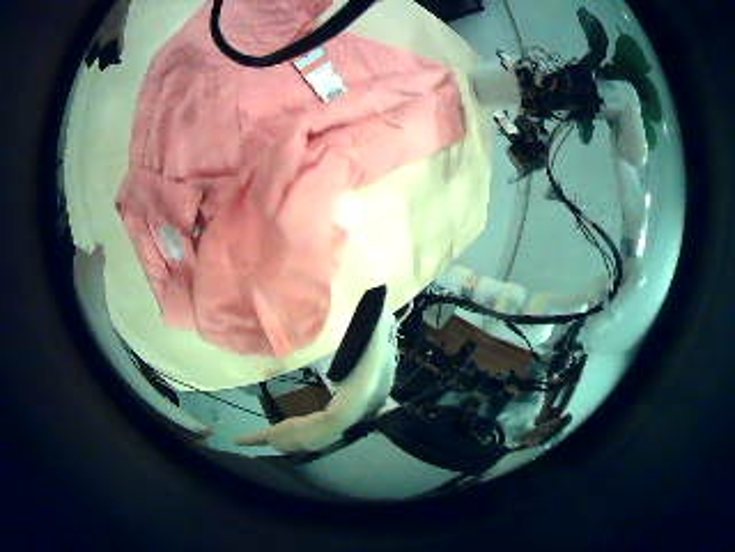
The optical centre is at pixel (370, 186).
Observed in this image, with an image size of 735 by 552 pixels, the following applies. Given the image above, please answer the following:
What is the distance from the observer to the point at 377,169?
9.99 inches

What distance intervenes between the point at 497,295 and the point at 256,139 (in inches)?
25.30

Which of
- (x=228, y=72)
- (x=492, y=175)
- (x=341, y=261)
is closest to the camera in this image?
(x=228, y=72)

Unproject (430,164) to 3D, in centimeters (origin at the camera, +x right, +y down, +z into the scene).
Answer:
(13.2, -4.8, 36.7)

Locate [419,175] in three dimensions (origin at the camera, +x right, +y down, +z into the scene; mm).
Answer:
(100, -21, 347)

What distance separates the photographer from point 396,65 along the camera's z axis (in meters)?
0.27

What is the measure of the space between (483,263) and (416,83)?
1512 millimetres

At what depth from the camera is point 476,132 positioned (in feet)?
1.68

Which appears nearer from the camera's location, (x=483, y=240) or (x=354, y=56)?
(x=354, y=56)

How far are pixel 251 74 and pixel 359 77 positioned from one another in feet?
0.48

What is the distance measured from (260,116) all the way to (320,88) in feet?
0.27

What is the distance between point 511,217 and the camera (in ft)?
3.20

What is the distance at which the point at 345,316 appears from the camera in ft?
0.93

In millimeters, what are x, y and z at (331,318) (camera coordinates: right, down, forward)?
(-70, 242, 266)

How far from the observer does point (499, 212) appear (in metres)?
1.03

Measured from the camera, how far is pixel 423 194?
36.8 cm

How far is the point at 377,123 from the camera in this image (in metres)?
0.24

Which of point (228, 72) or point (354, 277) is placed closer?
point (228, 72)

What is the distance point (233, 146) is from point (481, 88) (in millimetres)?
674

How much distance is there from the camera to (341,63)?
0.667 feet

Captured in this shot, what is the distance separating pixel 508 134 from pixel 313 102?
31.2cm

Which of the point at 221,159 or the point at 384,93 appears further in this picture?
the point at 384,93

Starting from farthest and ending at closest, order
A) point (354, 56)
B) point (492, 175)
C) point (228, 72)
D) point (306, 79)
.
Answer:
point (492, 175), point (354, 56), point (306, 79), point (228, 72)
